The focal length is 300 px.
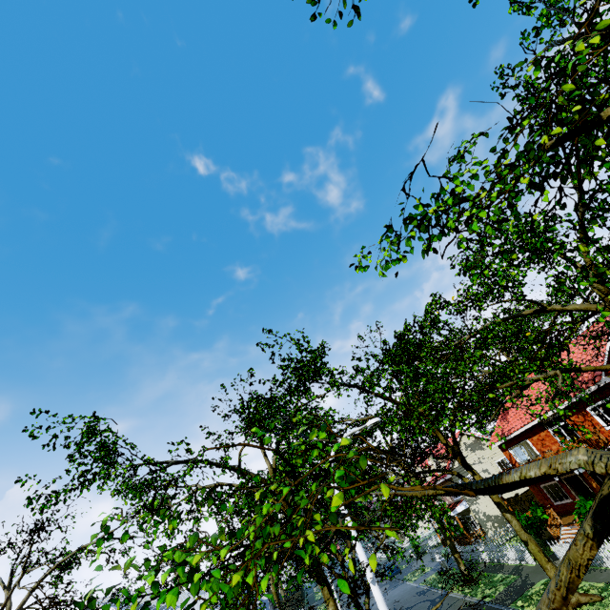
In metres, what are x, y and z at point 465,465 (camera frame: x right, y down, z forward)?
(9.03, 9.03, 17.16)

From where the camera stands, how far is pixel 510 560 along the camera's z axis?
2197cm

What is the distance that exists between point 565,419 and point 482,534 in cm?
1819

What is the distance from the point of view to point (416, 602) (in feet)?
80.7

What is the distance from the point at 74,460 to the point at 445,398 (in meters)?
13.5

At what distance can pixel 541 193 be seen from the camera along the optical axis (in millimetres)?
4074

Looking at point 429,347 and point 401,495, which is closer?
point 401,495

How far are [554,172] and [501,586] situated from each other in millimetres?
26366

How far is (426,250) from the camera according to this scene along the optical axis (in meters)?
3.89

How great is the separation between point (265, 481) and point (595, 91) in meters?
18.6

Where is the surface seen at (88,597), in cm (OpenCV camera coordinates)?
(-218, 293, 306)

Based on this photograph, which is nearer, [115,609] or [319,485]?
[319,485]

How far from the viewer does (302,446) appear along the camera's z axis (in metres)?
4.09

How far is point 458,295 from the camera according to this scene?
502 inches

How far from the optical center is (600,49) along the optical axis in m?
3.16

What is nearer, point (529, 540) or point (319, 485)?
point (319, 485)

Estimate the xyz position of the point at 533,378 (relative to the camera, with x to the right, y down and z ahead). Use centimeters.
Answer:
(687, 222, 918)

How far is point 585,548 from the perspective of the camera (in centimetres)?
183

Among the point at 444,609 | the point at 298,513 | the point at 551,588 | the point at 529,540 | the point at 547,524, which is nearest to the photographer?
the point at 551,588

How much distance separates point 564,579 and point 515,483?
1.86 ft

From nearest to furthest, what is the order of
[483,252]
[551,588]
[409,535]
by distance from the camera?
[551,588]
[483,252]
[409,535]

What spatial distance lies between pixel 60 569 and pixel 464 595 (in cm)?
2892

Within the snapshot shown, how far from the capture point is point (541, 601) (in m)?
1.87
